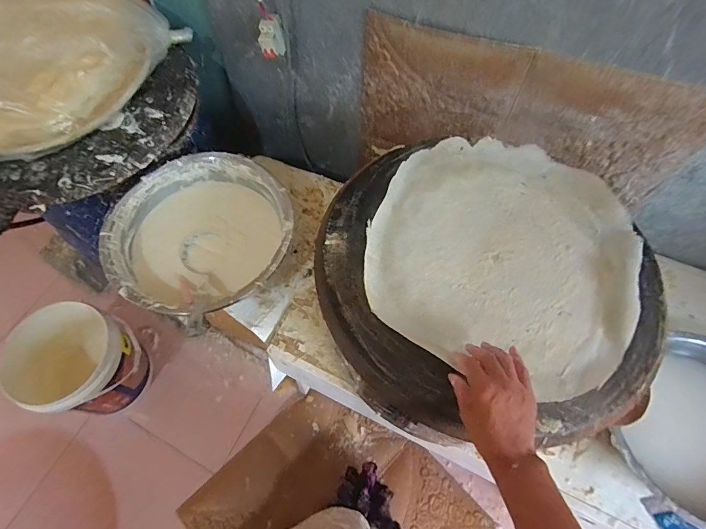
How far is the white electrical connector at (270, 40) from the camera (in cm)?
93.7
